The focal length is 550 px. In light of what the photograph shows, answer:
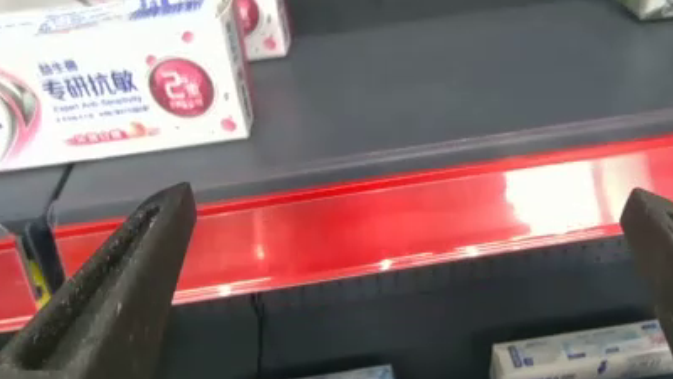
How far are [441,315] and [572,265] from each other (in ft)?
0.64

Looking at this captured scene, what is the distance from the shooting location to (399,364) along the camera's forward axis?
0.62 metres

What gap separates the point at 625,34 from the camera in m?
0.31

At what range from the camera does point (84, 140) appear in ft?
0.86

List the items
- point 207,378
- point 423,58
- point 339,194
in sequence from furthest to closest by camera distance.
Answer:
point 207,378
point 423,58
point 339,194

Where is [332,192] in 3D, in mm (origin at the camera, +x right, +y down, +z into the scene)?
(-1, 2, 234)

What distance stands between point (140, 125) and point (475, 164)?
0.504ft

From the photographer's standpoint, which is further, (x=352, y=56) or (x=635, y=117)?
(x=352, y=56)

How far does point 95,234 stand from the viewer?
0.24 m

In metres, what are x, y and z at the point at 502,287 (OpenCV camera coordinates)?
(0.216, 0.126, 0.687)

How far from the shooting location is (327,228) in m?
0.24

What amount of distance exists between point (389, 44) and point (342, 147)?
113 millimetres

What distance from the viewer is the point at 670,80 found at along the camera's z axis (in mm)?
263

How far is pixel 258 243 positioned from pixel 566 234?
137mm

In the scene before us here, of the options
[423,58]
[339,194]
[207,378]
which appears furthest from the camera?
[207,378]

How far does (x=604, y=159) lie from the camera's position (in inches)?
9.20

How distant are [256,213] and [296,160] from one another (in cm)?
3.0

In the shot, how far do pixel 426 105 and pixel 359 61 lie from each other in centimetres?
6.6

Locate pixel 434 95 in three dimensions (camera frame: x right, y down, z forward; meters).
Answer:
(0.051, -0.047, 0.279)

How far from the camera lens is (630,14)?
1.090 feet

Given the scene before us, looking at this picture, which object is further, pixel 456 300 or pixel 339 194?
pixel 456 300

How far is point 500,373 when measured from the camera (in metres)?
0.56
